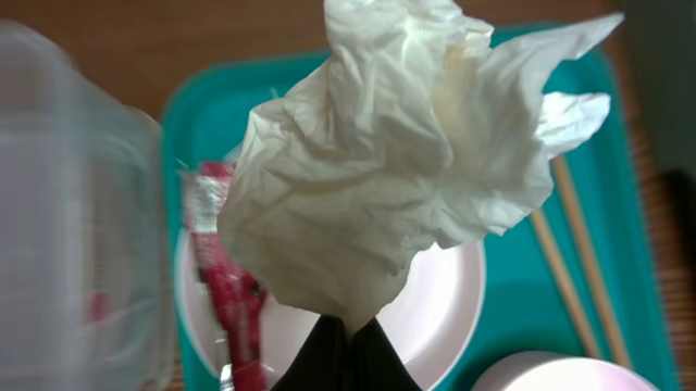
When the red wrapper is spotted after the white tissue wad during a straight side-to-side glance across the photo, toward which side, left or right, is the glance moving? Left
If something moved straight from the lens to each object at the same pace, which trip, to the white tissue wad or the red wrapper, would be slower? The red wrapper
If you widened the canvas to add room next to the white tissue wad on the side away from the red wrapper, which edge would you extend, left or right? Right
